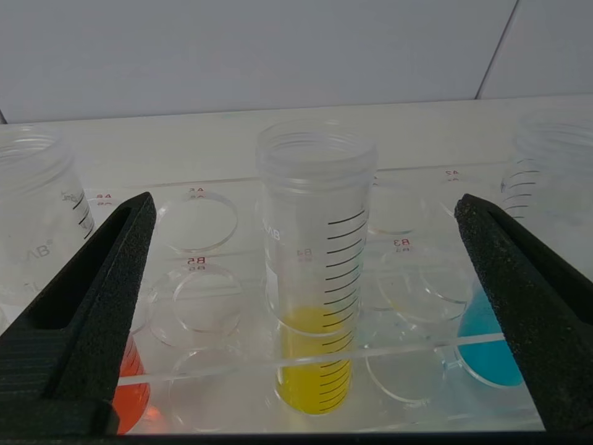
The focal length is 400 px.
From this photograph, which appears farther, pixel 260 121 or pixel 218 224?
pixel 260 121

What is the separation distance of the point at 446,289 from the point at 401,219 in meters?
0.054

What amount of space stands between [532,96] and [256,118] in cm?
24.6

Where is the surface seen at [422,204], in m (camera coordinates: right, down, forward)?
(0.083, -0.012, 0.266)

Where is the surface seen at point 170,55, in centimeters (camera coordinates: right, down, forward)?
(-9.2, -12.2, 28.3)

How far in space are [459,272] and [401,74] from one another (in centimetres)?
17.3

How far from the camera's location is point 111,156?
0.285m

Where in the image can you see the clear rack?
(206,370)

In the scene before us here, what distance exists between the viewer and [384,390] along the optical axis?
0.182m

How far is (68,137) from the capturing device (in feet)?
0.970

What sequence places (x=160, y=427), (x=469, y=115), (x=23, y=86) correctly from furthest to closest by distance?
(x=469, y=115) > (x=23, y=86) > (x=160, y=427)

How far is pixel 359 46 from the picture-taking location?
298 millimetres

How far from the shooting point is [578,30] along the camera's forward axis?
31.4 centimetres

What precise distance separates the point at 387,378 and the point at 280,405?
1.99 inches

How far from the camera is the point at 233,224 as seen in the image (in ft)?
0.807

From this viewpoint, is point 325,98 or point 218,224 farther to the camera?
point 325,98

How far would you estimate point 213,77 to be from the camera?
0.988ft

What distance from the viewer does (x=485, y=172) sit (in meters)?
0.291
